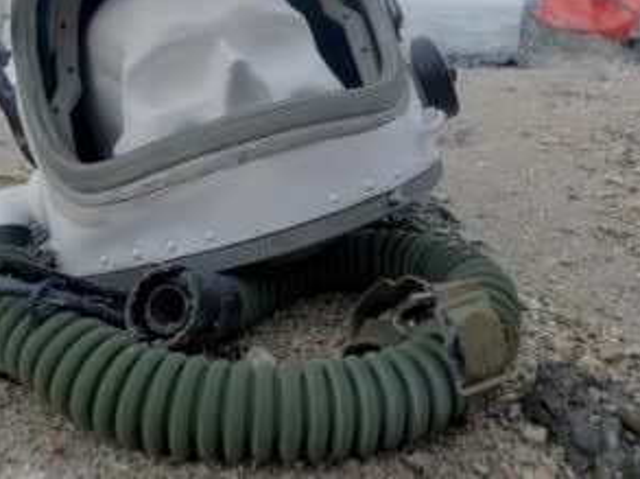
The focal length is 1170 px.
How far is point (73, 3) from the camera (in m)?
0.977
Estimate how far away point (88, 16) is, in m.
0.992
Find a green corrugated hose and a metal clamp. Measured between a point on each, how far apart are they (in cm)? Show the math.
Green corrugated hose: pixel (243, 388), depth ≈ 80.3 cm
Metal clamp: pixel (437, 318), depth ≈ 84.0 cm
Offset across the image ≈ 14.2 cm
Depth offset = 84.0 - 80.3 = 3.7 cm
Total distance = sqrt(offset across the image^2 + depth offset^2) = sqrt(14.2^2 + 3.7^2) = 14.7 cm
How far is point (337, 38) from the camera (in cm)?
103.9
